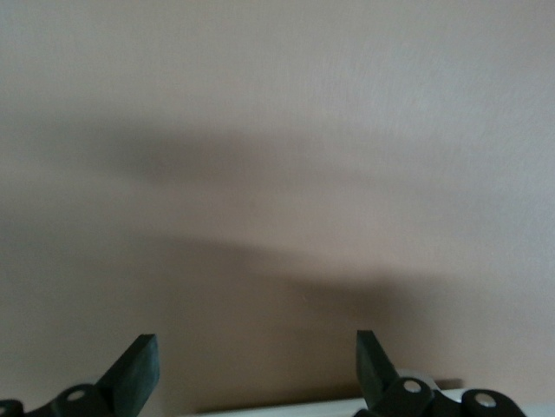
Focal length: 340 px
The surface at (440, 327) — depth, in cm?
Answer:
Roughly 26.9 centimetres from the viewpoint.
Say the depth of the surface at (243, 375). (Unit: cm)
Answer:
Somewhere near 27.5 centimetres.
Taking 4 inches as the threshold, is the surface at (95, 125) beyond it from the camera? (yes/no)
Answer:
yes
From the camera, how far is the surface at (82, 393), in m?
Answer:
The depth is 0.104 metres.
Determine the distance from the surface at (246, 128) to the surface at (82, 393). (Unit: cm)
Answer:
Around 16.9 centimetres, point to point.
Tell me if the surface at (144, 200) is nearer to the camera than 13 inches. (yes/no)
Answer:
yes
